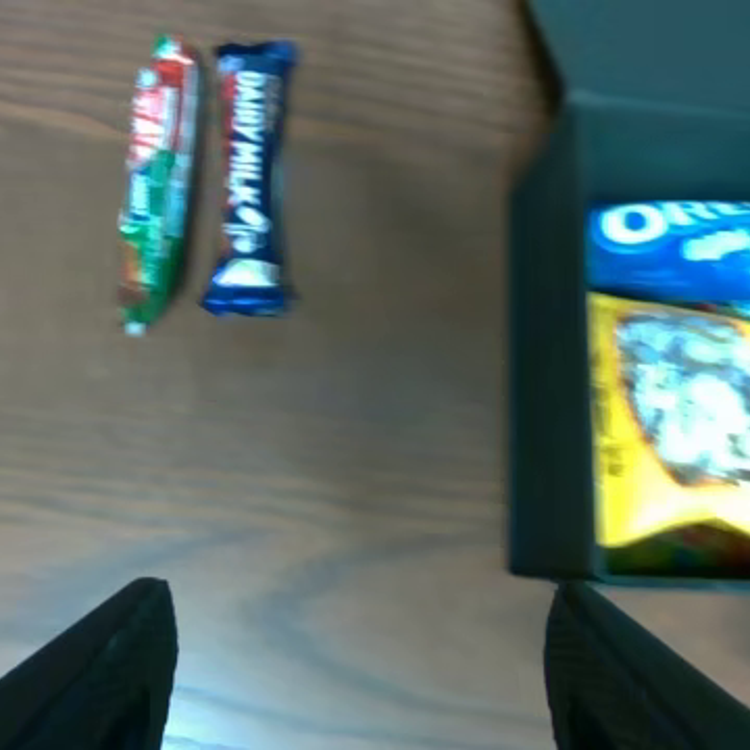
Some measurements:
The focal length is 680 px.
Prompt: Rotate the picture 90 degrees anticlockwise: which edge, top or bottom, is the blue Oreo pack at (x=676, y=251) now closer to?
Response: Top

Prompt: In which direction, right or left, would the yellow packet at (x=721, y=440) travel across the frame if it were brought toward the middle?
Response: Left

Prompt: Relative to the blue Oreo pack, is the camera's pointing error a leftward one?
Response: Yes

